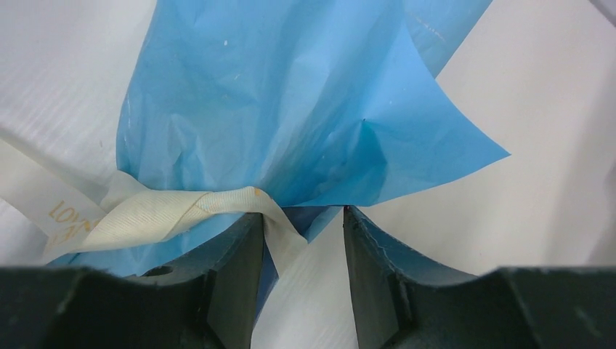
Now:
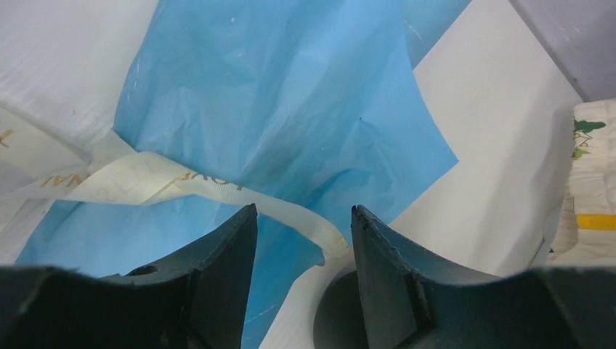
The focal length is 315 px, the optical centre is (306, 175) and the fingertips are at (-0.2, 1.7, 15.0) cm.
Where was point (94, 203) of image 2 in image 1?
[115, 250]
